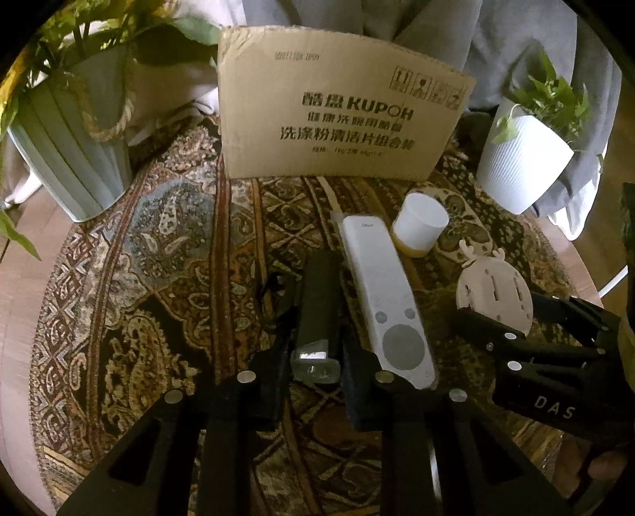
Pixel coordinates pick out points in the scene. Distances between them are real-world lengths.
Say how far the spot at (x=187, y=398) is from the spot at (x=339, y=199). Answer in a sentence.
The spot at (x=187, y=398) and the spot at (x=339, y=199) are 20.2 centimeters apart.
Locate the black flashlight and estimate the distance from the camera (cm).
(x=318, y=314), 10.5 centimeters
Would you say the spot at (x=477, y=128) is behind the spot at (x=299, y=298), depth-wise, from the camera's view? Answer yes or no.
Yes.
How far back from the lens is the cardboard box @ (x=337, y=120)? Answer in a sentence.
The distance from the camera to the cardboard box @ (x=337, y=120) comes out to 18.2 centimeters.
